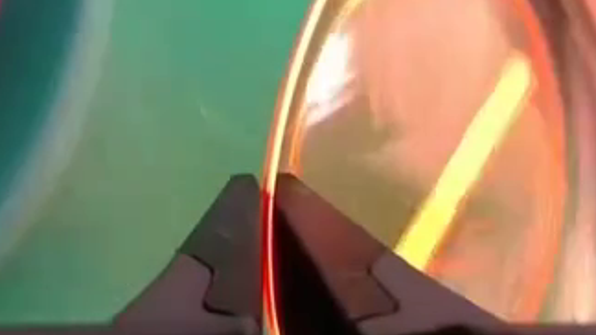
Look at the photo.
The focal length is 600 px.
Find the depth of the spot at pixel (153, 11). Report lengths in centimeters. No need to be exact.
It's roughly 20 cm from the lens.
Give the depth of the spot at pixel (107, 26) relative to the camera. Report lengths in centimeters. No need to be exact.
Maybe 19 cm.
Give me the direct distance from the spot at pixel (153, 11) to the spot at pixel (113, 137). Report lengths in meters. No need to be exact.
My estimate is 0.05 m.
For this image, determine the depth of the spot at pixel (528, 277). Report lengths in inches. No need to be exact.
7 in from the camera.
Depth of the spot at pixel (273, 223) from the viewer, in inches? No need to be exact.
Depth: 4 in.
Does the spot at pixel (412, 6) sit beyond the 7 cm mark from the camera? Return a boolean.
True
